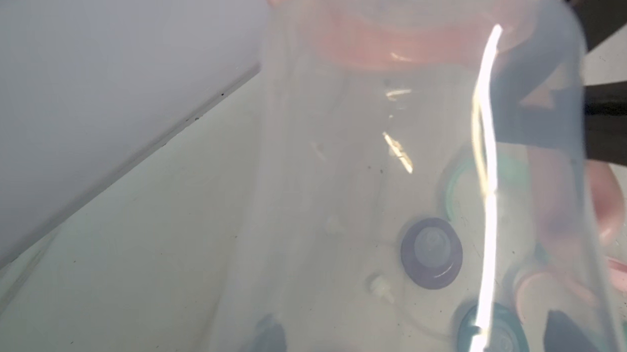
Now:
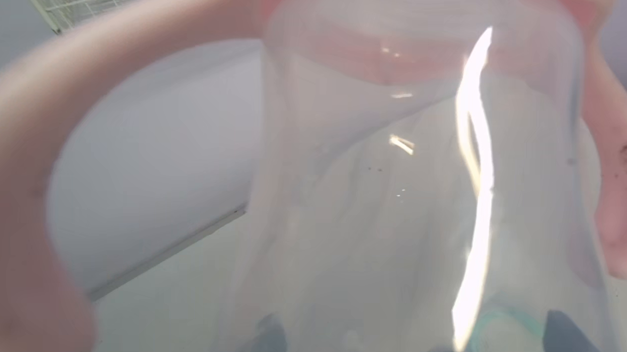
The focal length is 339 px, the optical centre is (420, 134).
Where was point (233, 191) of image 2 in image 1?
[176, 98]
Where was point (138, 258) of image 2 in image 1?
[91, 180]
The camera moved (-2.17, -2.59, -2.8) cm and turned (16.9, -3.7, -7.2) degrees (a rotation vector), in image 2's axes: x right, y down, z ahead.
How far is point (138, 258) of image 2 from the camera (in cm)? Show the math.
Match in image 1: (91, 180)
Lens distortion: small, but non-square pixels can throw off triangulation
Estimated depth ~ 45.9 cm
